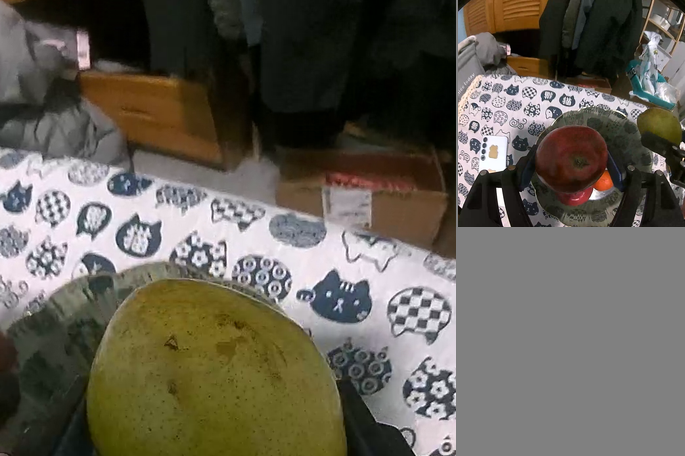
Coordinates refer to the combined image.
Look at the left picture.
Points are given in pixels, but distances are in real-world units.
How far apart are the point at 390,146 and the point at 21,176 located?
0.569m

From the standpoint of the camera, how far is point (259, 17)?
41.1cm

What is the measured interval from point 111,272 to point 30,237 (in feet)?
0.332

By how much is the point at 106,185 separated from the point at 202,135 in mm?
465

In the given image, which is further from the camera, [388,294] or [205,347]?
[388,294]

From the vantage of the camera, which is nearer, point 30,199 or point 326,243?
point 326,243

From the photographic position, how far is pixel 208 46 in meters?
0.491

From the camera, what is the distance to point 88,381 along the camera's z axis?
0.096 meters

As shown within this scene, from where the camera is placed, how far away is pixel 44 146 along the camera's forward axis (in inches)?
28.57

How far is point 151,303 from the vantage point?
9.8cm

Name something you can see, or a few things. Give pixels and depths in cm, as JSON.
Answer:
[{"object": "large green pear", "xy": [218, 416], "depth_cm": 7.6}]

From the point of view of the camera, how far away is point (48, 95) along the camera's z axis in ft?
2.444

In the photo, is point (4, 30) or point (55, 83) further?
point (55, 83)

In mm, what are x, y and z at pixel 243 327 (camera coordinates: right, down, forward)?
(4, 22, 90)

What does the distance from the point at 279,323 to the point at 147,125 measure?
785mm

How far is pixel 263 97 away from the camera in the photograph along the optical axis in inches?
18.05

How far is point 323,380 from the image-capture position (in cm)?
8.9

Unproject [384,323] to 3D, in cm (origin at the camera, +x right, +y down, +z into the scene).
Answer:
(9.6, 5.6, 22.9)
